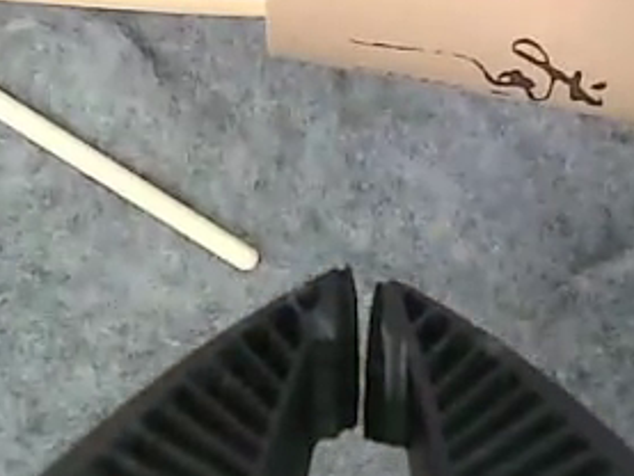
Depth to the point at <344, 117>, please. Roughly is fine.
about 10 in

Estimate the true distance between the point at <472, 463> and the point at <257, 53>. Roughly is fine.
about 6 in

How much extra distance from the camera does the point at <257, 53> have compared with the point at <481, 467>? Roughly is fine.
about 6 in

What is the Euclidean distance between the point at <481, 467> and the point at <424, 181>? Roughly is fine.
about 6 in

